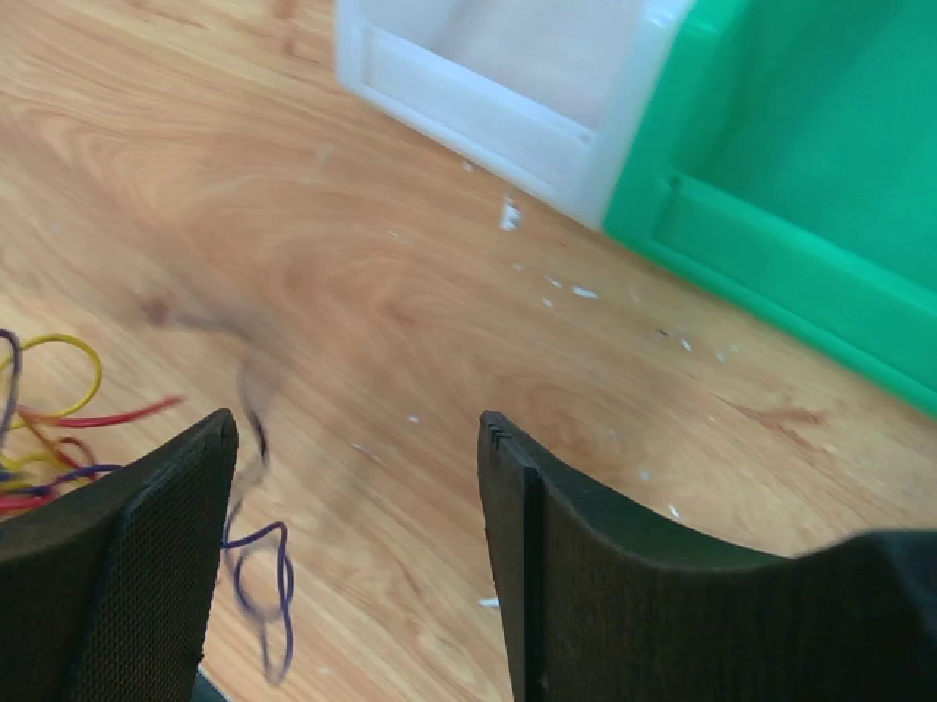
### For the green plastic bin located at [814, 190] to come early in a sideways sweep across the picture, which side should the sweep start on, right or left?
right

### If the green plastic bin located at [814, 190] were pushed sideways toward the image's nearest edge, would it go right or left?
right

